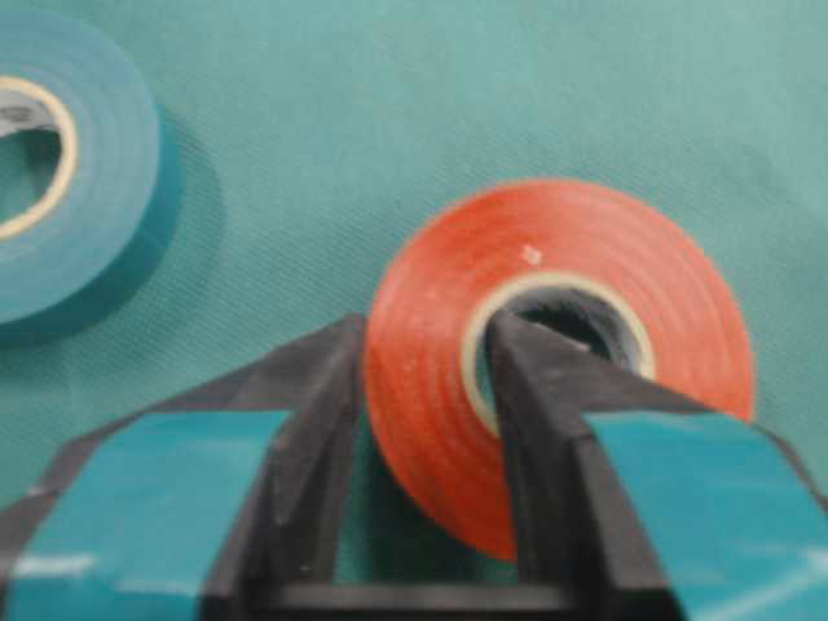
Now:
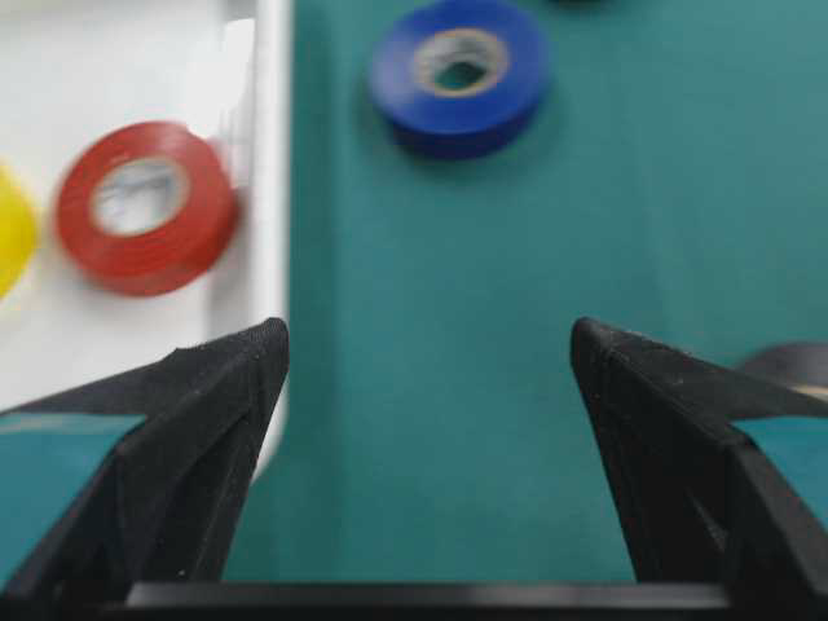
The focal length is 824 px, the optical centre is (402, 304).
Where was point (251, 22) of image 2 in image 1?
out of view
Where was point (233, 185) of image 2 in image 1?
out of view
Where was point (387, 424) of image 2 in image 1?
out of view
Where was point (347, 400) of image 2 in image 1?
out of view
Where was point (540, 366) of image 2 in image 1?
out of view
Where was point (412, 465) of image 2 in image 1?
out of view
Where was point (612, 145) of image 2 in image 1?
out of view
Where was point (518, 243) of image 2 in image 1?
out of view
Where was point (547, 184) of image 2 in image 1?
out of view
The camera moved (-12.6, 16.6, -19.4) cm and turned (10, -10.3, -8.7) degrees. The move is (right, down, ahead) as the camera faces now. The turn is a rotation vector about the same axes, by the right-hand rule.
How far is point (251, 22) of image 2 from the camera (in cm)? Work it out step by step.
Same point in image 1: out of view, so can't triangulate
Estimated depth ≈ 39.5 cm
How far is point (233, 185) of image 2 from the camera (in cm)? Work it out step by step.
Same point in image 1: out of view, so can't triangulate
Estimated depth ≈ 33.9 cm
